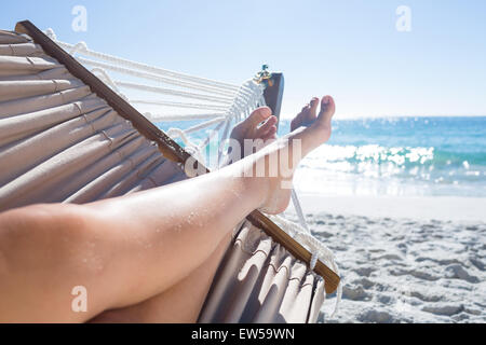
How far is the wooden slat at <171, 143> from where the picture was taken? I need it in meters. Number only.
1.405
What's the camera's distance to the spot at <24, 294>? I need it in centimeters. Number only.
82.5
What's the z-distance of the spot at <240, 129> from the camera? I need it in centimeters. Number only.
171.8
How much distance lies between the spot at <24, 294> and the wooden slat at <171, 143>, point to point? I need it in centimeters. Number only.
63.8
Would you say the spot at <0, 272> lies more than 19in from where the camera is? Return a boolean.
True
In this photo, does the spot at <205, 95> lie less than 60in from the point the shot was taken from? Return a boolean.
False
